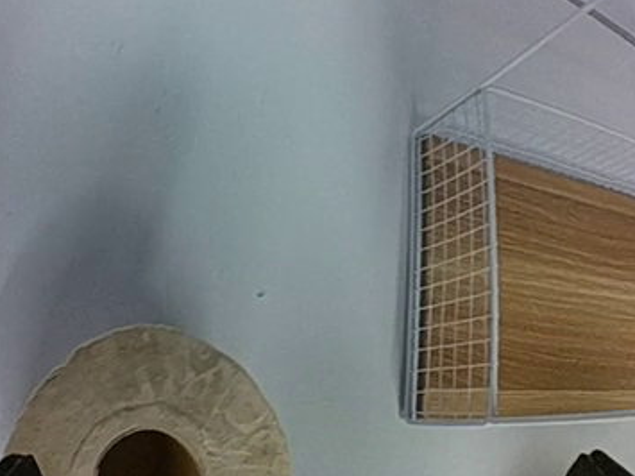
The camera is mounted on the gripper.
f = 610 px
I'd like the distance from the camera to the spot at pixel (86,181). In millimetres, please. 322
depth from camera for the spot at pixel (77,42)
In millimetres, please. 337
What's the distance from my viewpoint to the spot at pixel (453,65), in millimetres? 457
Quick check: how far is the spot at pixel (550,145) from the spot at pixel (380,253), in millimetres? 198
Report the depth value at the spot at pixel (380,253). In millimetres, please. 389
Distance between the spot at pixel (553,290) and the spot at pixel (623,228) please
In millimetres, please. 114
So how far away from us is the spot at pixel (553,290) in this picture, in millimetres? 429
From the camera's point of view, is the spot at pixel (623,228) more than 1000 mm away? no
